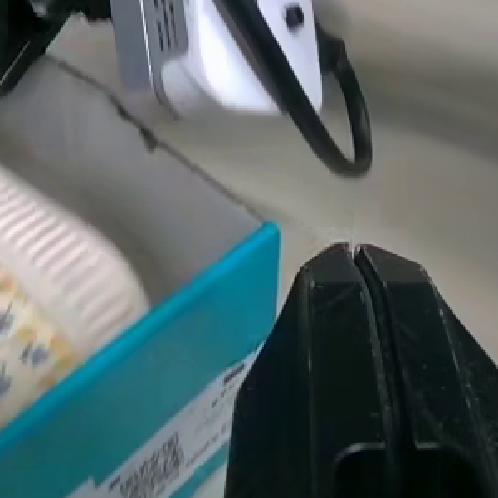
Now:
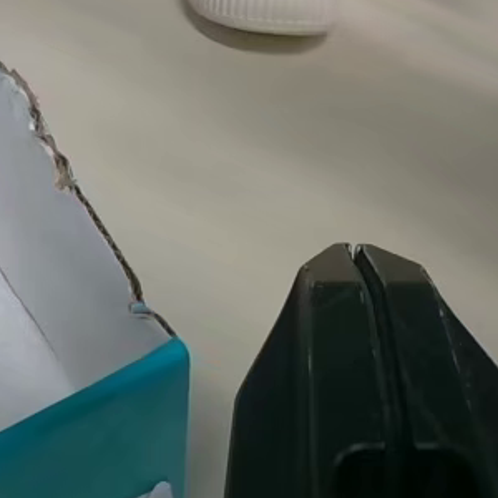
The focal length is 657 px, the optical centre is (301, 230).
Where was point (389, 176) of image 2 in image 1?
[358, 196]
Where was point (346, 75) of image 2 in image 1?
hidden
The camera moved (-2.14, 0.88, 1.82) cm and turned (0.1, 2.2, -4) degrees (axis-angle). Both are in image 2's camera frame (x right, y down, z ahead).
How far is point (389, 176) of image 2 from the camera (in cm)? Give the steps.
Same point in image 1: (358, 196)
Lens distortion: small
Corrected for the turn = (358, 196) rotated by (-0.1, -2.2, 4) degrees = (335, 200)
Disparity in x = 335 - 389 = -54 px
Pixels from centre = 335 - 301 = 34 px
Depth = (focal length * move right - pixels from centre * move ahead) / disparity = (657 * (-2.14) - 34 * 1.82) / (-54) = (-1405.98 - 61.88) / (-54) = -1467.86 / (-54) = 27.2 cm
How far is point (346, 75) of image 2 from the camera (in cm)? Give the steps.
Same point in image 1: hidden, so can't triangulate
Depth ≈ 32.1 cm
